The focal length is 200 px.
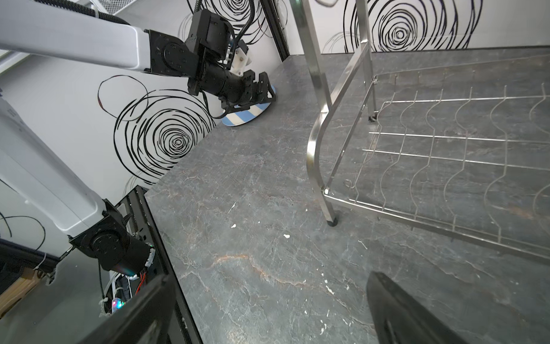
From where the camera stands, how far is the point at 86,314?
411 mm

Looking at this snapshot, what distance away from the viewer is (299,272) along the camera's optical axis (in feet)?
0.979

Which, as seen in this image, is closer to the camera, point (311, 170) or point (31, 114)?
point (311, 170)

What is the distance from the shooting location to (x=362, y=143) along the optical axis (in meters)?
0.392

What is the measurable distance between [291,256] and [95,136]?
62.2 cm

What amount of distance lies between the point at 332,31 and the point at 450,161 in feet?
1.815

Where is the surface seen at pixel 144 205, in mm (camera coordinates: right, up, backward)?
(-376, -89, -571)

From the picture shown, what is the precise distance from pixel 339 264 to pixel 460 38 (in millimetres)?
548

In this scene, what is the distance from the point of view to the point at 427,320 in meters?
0.065

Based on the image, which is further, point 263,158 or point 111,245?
point 263,158

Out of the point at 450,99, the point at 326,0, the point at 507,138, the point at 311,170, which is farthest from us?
the point at 326,0

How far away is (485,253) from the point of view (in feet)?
0.764

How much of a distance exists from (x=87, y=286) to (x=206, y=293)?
0.353m

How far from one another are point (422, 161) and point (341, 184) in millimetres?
127

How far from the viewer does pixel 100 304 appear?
0.408m

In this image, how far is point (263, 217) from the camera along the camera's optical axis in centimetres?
38.1

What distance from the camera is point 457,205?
0.271 m

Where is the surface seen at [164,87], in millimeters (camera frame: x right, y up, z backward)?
(-350, 250, -623)

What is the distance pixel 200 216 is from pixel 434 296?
0.414m

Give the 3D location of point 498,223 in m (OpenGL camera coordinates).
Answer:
(0.263, -0.056, -0.244)

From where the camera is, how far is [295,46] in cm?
81.0

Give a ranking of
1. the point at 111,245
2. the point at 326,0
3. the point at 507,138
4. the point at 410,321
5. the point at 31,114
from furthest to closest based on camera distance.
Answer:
the point at 326,0 → the point at 31,114 → the point at 111,245 → the point at 507,138 → the point at 410,321

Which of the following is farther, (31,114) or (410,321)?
(31,114)
